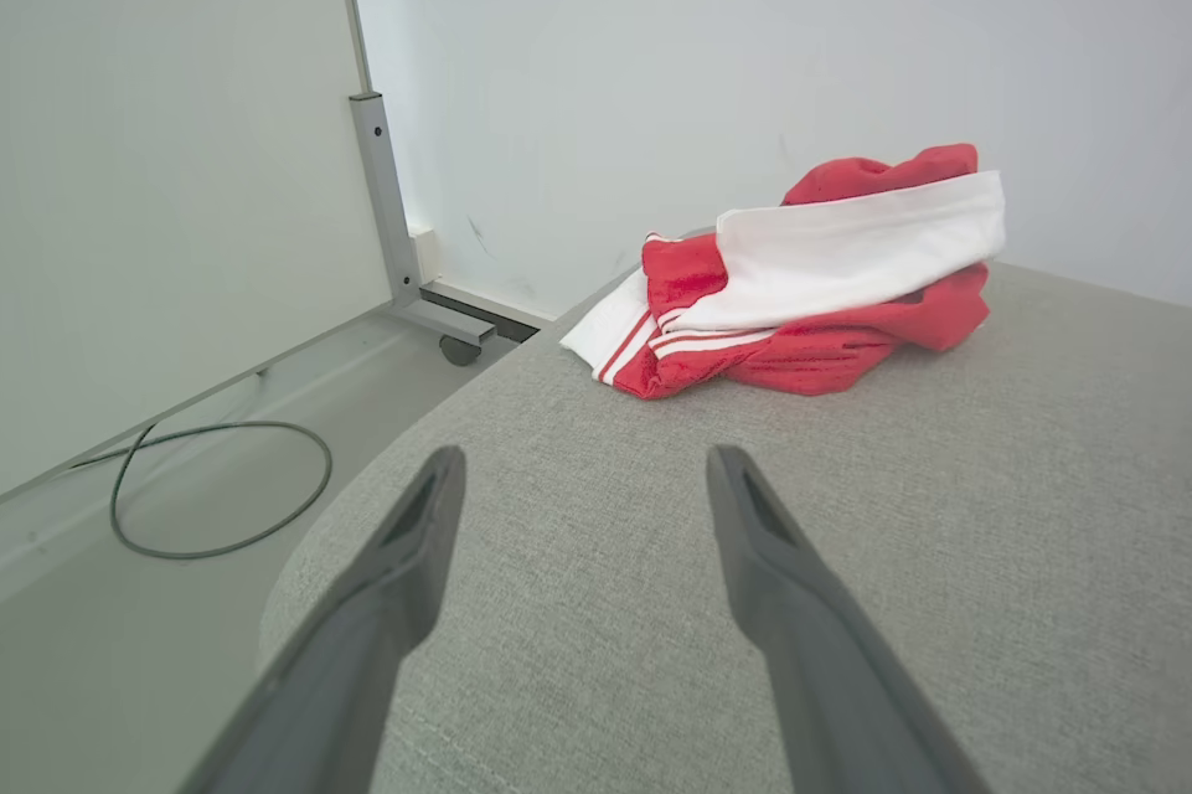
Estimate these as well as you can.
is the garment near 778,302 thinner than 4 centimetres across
no

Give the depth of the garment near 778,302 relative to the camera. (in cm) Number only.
31.5

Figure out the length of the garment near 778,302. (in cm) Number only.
21.4

